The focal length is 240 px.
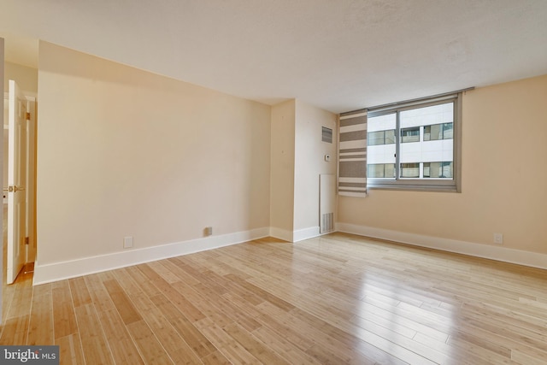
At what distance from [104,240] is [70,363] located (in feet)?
5.38

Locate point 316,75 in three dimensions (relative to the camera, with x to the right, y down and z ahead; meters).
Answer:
(0.56, -1.40, 3.08)

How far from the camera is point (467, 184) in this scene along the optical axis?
3.50 m

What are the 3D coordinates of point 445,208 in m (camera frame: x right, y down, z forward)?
(2.69, 0.40, 3.69)

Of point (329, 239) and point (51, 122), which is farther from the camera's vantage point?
point (329, 239)

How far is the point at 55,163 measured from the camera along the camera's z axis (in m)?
2.49

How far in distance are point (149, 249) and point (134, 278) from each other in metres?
0.54

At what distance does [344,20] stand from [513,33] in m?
1.54

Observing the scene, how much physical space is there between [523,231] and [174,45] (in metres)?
4.81

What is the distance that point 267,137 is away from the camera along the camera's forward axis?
443 centimetres

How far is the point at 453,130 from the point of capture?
12.0 ft

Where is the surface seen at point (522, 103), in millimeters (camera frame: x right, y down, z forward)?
(3276, -1034, 3100)

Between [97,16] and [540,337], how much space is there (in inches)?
167

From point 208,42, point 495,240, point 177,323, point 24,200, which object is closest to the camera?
point 177,323

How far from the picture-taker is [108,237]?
110 inches

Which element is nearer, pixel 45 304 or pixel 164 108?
pixel 45 304

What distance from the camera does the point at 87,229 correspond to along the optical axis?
2.66 m

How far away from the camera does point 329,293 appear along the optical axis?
227 cm

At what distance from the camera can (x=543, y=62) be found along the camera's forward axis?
2633 millimetres

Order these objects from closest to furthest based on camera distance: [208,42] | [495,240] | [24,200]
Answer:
1. [208,42]
2. [24,200]
3. [495,240]

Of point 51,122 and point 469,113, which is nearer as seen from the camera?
point 51,122

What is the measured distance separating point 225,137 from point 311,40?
2.02 meters

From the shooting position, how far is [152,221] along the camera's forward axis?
3109mm
